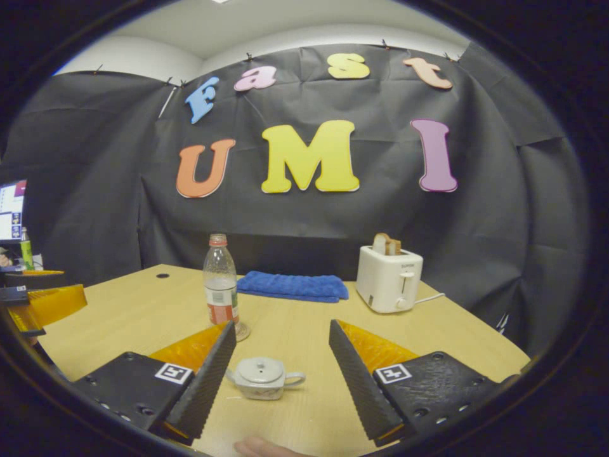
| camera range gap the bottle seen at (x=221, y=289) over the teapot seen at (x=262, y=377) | 15.0 cm |
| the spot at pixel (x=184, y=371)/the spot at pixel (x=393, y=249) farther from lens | the spot at pixel (x=393, y=249) |
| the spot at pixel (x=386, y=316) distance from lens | 45.9 cm |
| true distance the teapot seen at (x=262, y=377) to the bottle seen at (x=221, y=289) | 19.6 cm |
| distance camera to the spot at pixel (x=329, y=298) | 58.0 cm |
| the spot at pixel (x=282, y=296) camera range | 59.3 cm |
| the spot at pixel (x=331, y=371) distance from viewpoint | 25.9 cm |
